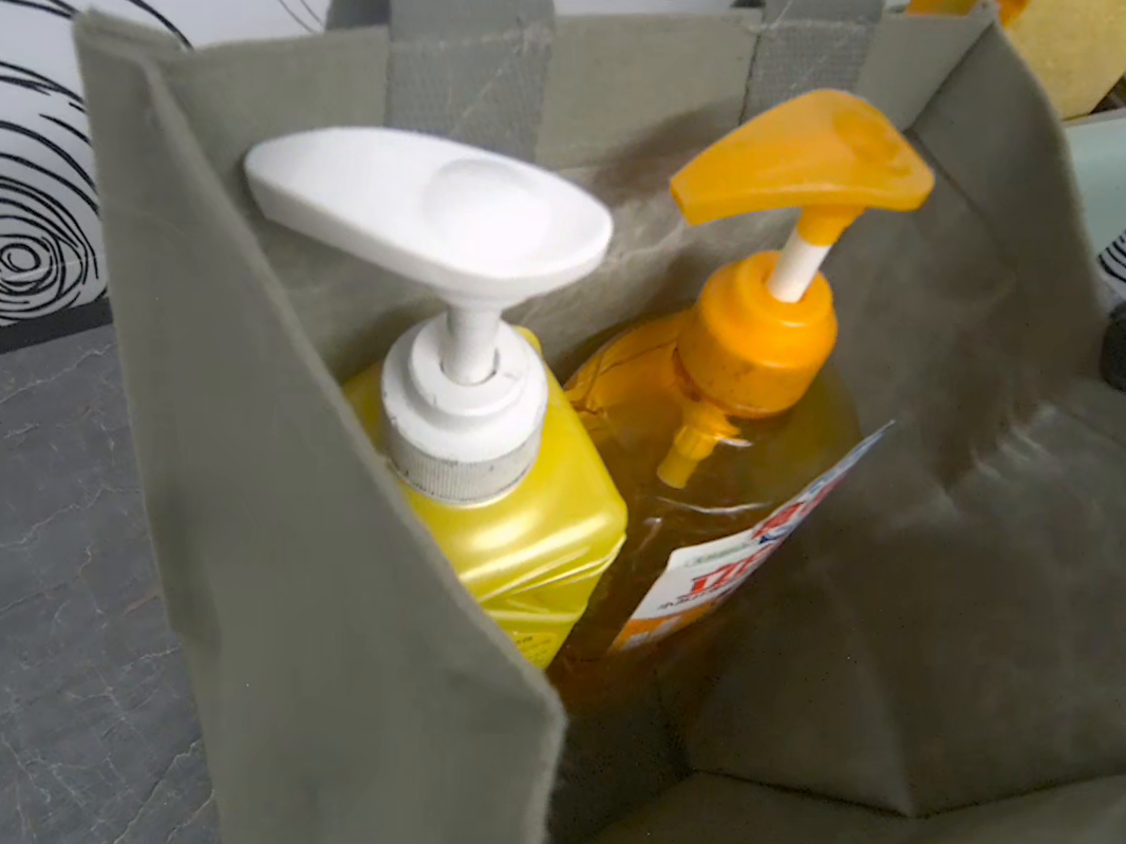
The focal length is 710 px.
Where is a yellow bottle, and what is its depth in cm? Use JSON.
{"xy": [723, 424], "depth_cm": 18.7}
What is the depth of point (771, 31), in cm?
16.3
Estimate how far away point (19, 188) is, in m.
0.40
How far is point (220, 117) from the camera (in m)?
0.11
